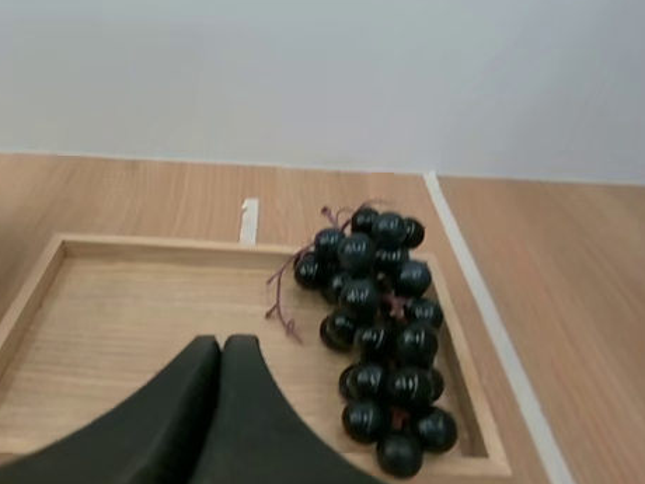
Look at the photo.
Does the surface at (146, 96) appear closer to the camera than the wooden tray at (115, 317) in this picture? No.
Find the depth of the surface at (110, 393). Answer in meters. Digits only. 0.280
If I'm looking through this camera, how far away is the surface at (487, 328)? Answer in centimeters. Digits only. 36.2
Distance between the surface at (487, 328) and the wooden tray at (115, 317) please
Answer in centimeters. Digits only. 23.4
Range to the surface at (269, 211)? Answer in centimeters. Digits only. 44.4
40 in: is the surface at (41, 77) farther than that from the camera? No.
